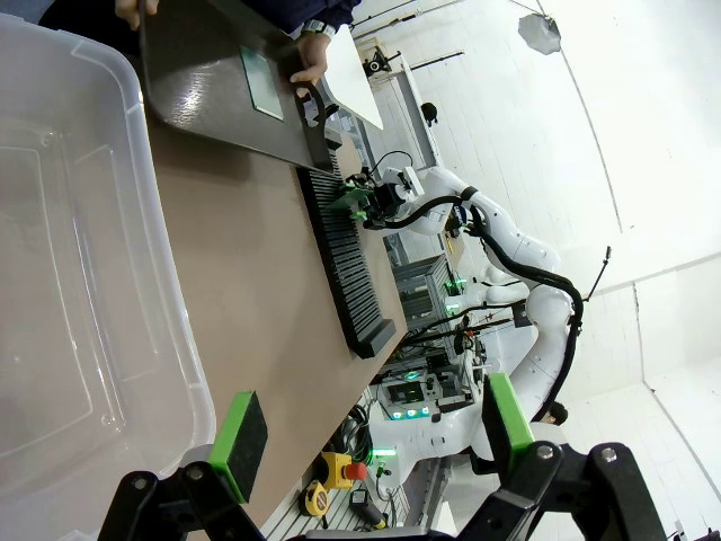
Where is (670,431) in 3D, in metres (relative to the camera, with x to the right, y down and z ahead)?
(3.003, 1.498, 2.932)

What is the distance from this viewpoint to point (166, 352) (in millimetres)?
289

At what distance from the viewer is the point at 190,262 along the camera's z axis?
44.4 cm

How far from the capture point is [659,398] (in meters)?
3.488

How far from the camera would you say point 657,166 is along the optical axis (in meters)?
3.452

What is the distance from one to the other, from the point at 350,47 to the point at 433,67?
2.921 m

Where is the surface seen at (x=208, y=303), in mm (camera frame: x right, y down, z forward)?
(-178, 32, 457)

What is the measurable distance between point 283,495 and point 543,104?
4359mm

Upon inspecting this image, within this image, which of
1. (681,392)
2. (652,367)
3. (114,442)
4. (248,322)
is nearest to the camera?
(114,442)

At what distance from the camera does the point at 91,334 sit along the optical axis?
296 millimetres

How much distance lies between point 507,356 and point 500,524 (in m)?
2.755

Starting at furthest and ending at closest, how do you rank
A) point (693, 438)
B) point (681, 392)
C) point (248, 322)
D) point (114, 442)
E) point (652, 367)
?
point (652, 367)
point (681, 392)
point (693, 438)
point (248, 322)
point (114, 442)

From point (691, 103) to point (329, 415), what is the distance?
16.012 feet

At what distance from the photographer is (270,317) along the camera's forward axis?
572 millimetres

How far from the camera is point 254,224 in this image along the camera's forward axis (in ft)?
1.924

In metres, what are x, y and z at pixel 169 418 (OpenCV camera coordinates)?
(-0.154, 0.115, 0.291)

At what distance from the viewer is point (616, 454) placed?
85 millimetres

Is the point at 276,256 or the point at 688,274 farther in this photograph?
the point at 688,274

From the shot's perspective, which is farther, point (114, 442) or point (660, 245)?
point (660, 245)

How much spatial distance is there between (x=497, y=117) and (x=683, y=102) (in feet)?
7.274

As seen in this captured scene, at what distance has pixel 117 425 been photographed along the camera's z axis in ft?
0.963

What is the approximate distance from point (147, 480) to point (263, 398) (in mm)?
431
